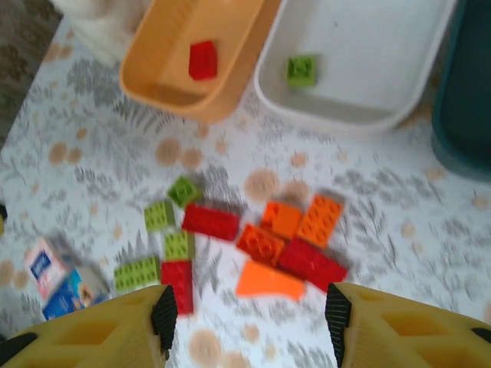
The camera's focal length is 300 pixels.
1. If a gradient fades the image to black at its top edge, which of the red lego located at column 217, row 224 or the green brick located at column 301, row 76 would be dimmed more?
The green brick.
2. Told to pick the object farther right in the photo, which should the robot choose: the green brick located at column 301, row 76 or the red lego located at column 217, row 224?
The green brick.
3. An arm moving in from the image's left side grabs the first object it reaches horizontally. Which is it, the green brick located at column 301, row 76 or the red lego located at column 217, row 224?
The red lego.
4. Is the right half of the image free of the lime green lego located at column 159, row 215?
Yes.
